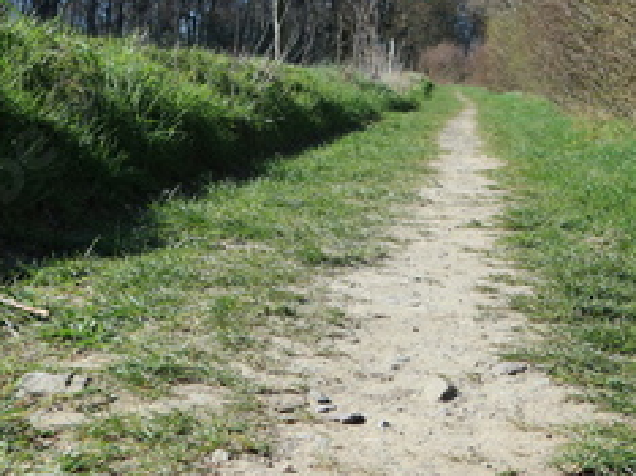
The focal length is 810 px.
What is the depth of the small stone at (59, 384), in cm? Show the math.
Endpoints: (17, 384), (87, 384)
Physical size ≈ 19.7 cm
Apparent size = 87 − 17 = 70 px
Distance = focal length × physical size / apparent size = 810 × 19.7 / 70 = 228.0 cm
